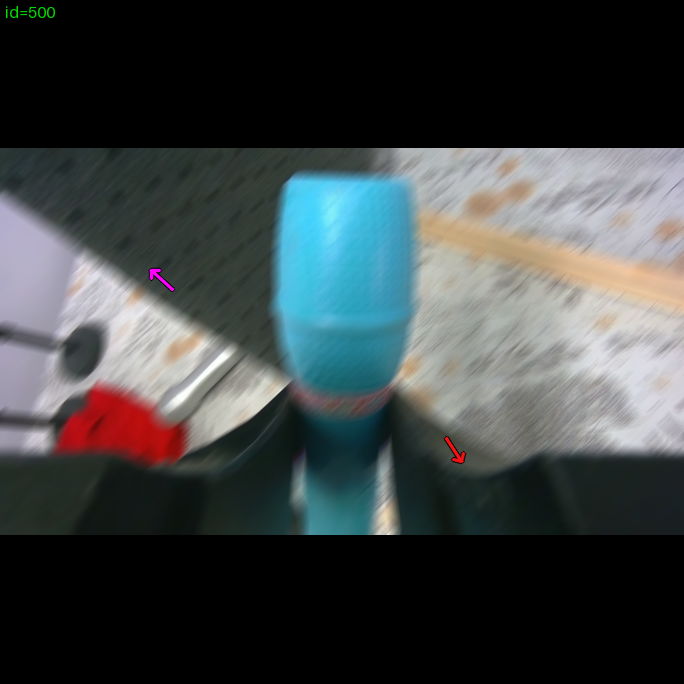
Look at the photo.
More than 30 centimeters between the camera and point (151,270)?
Nope

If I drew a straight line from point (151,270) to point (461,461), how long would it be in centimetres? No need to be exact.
distance from point (151,270) to point (461,461) is roughly 19 centimeters

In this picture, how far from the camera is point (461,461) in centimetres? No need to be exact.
Point (461,461) lies at roughly 7 centimeters from the camera.

